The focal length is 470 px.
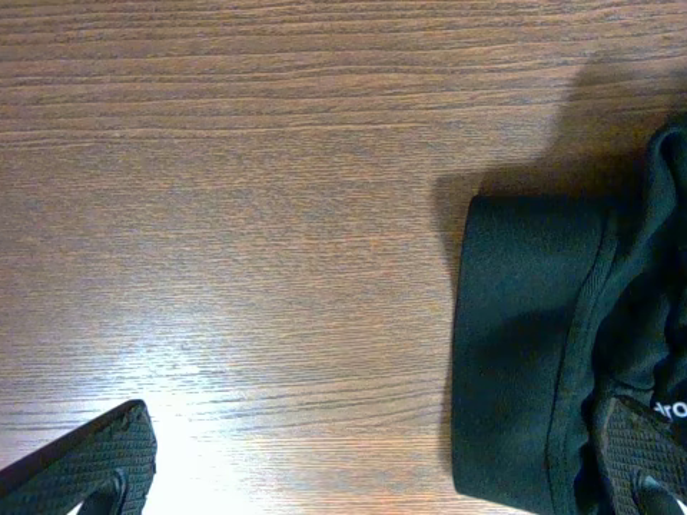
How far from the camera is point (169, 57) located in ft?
0.685

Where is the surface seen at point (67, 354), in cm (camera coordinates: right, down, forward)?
(-15.3, 5.4, 27.1)

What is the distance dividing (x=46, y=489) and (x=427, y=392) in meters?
0.215

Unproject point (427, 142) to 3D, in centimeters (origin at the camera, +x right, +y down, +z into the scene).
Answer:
(3.9, -5.3, 21.1)

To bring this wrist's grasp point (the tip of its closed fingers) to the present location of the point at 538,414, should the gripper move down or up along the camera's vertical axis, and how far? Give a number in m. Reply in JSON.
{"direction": "down", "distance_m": 0.041}

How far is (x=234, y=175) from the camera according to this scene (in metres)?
0.225

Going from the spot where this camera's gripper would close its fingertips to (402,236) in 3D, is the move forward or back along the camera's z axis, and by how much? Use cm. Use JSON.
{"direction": "forward", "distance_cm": 13.4}

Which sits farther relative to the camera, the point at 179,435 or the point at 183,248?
the point at 179,435

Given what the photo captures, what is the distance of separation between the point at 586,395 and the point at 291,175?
0.176 metres

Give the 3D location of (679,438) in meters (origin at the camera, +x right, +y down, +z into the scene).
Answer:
(0.053, 0.029, 0.069)

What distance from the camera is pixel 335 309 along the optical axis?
246 mm

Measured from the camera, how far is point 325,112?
0.211 meters

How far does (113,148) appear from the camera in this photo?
8.88 inches

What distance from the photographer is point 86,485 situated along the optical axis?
0.255ft

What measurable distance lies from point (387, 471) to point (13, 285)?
233mm

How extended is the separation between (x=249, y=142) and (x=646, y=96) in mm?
180

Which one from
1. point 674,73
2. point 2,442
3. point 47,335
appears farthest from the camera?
point 2,442

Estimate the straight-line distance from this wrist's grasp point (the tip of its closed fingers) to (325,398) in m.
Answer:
0.179

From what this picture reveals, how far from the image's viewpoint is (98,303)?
0.257 meters

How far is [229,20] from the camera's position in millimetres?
201

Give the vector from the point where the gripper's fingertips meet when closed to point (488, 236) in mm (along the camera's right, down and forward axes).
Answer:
(58, -43, 108)

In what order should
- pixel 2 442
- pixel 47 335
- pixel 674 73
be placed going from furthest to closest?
pixel 2 442, pixel 47 335, pixel 674 73

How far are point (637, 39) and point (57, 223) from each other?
0.929 feet

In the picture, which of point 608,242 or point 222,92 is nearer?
point 608,242

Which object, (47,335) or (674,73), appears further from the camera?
(47,335)

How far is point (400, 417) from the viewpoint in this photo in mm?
268

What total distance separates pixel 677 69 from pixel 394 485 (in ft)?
0.885
